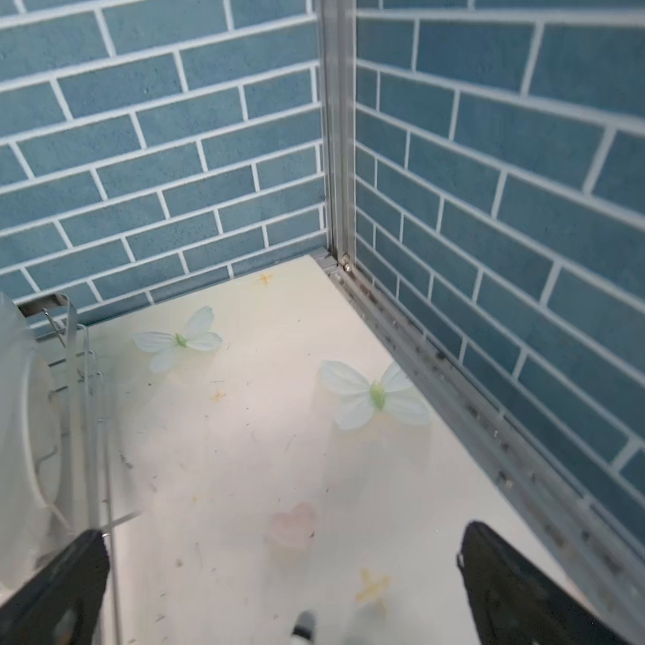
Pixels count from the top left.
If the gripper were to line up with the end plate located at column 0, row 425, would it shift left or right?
left

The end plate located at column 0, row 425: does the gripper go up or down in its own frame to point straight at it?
down

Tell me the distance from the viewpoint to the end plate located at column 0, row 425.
19.1 centimeters

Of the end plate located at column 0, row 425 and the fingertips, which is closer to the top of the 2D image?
the end plate located at column 0, row 425

